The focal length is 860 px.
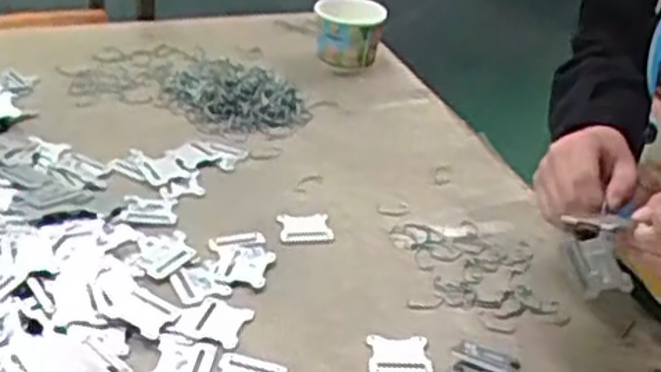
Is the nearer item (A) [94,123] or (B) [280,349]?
(B) [280,349]

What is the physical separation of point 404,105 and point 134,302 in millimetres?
463

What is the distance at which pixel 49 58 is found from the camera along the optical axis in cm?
110.5

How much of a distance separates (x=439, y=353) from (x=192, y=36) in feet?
2.07

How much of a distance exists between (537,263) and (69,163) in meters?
0.48

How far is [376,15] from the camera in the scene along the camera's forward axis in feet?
3.74

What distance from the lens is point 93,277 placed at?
0.73m

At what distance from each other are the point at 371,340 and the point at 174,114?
0.43 m

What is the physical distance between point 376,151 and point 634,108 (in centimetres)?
28.1

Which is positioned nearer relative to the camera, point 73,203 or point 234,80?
point 73,203

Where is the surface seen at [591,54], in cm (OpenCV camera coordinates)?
(25.8, -13.0, 84.5)

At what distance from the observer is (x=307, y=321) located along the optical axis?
721 mm

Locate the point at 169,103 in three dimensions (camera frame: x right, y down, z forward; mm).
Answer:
(-194, -100, 1039)

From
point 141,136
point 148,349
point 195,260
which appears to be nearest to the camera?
point 148,349

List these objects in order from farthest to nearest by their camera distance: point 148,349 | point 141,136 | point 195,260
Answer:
point 141,136
point 195,260
point 148,349

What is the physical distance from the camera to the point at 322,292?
0.75 meters

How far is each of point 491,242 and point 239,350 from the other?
296 millimetres

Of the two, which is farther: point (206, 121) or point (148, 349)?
point (206, 121)

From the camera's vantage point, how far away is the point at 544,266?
2.690 ft

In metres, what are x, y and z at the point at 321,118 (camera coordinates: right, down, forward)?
(-0.011, -0.082, 1.037)

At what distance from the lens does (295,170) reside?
3.083 feet

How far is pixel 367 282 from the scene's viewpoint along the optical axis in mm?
772

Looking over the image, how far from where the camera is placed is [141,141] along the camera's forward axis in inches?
37.27
